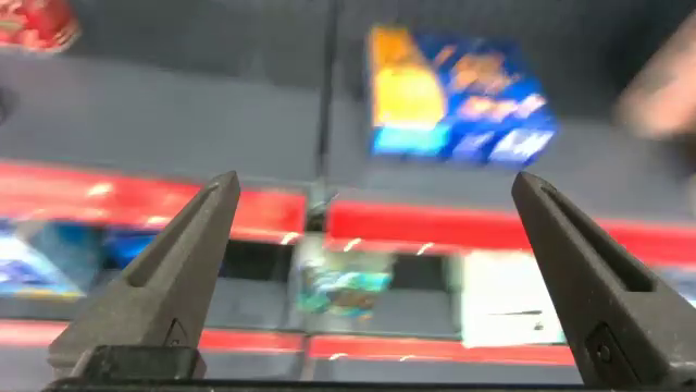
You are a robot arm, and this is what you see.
distance camera the blue tissue box located at x=457, y=93

Around 12.7in.

distance camera the spot at pixel x=656, y=286

Around 3.1in.

distance camera the spot at pixel x=679, y=136

Around 16.1in.

distance camera the spot at pixel x=163, y=166

Around 11.6in.

distance camera the spot at pixel x=345, y=192

Around 12.0in.

distance camera the spot at pixel x=310, y=70

Around 15.8in.

